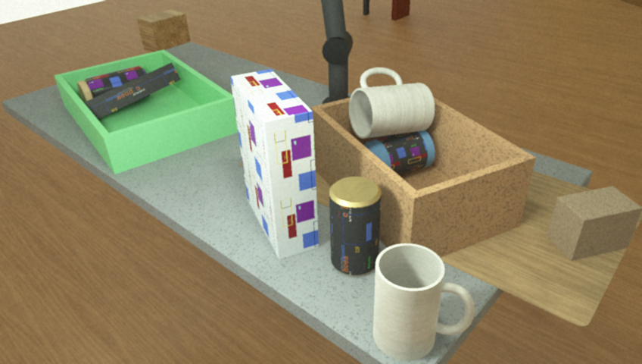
[INFO] the can at pixel (354,224) depth: 24.5 inches
[INFO] the box at pixel (132,91) depth: 42.9 inches
[INFO] the mug at pixel (412,309) depth: 20.3 inches
[INFO] pixel (371,346) depth: 22.8 inches
[INFO] the bottle at pixel (404,151) depth: 32.5 inches
[INFO] pixel (257,336) depth: 56.1 inches
[INFO] distance to pixel (101,330) minus distance to pixel (92,80): 14.3 inches
